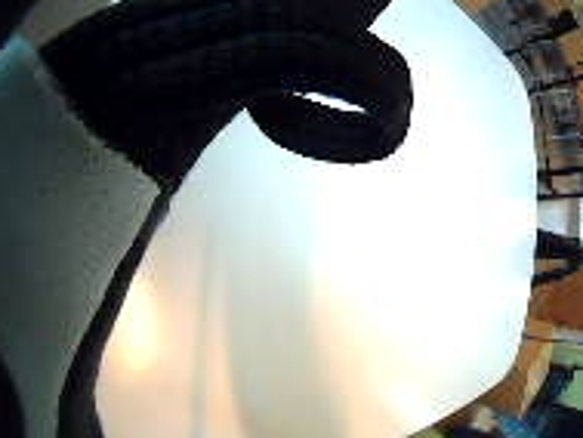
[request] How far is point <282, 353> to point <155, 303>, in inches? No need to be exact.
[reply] 4 inches.
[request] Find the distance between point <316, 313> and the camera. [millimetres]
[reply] 173 millimetres.
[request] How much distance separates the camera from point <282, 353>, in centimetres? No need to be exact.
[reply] 17 centimetres.
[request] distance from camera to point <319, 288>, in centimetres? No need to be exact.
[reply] 18 centimetres.
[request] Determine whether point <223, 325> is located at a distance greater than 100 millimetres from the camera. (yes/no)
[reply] Yes.
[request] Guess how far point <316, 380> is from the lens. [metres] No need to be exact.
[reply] 0.17 metres.
